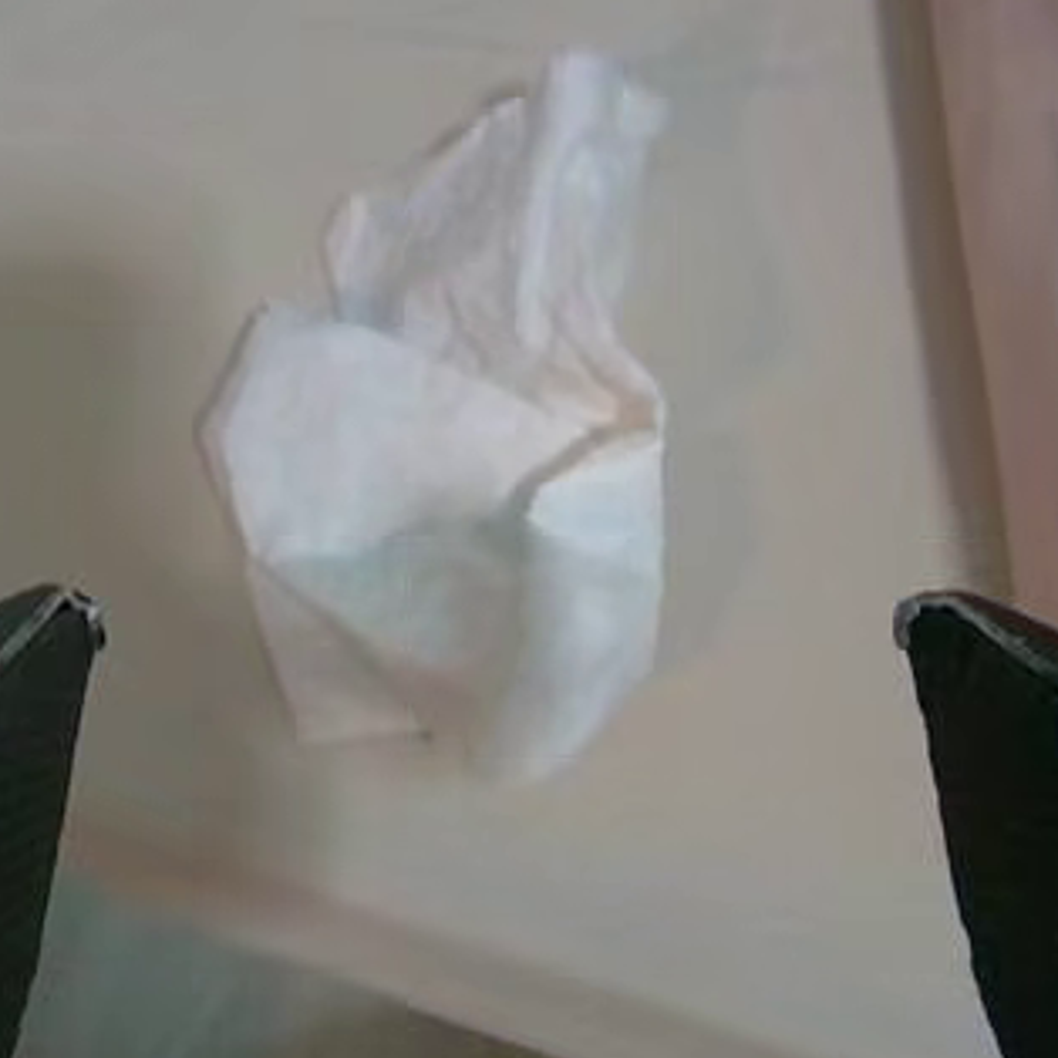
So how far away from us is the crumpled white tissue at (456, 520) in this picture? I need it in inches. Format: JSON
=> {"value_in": 10.3}
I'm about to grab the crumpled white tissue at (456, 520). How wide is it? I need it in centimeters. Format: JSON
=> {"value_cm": 9.1}
